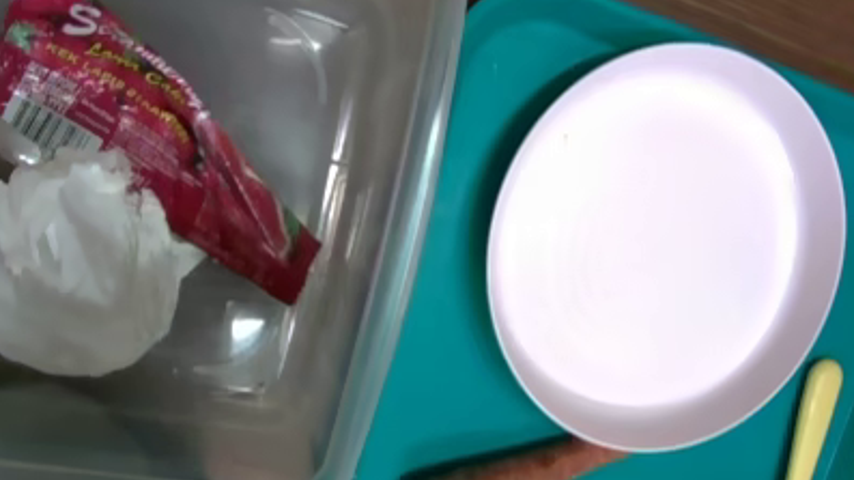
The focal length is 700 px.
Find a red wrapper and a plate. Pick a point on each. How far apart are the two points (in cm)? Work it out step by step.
Red wrapper: pixel (145, 128), depth ≈ 26.0 cm
Plate: pixel (663, 237), depth ≈ 33.8 cm
Difference across the image ≈ 22.5 cm
Depth difference = 33.8 - 26.0 = 7.8 cm
Distance = √(difference across the image² + depth difference²) = √(22.5² + 7.8²) = 23.8 cm
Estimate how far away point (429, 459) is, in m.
0.335
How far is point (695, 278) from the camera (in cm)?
34.7
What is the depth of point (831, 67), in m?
0.347
